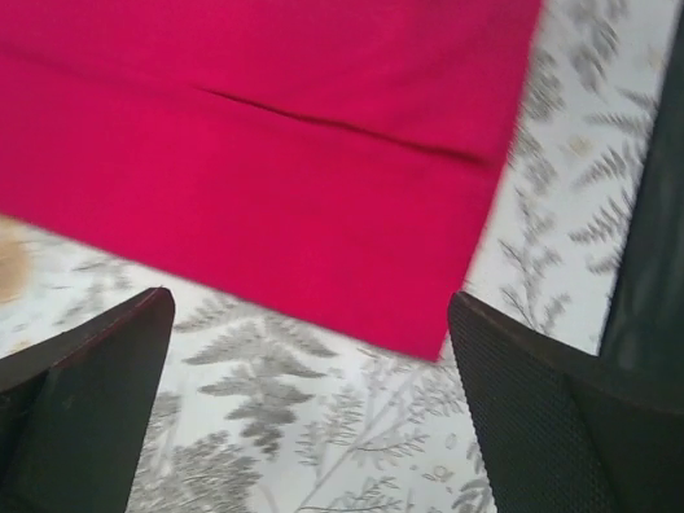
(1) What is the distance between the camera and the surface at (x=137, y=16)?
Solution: It's 30.2 centimeters away.
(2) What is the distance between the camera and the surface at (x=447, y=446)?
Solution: It's 27.4 centimeters away.
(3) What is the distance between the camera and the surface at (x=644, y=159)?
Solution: It's 30.2 centimeters away.
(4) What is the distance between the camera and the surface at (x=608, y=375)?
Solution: It's 8.9 centimeters away.
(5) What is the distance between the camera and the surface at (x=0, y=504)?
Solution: It's 6.9 centimeters away.
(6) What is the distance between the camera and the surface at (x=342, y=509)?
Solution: It's 26.7 centimeters away.
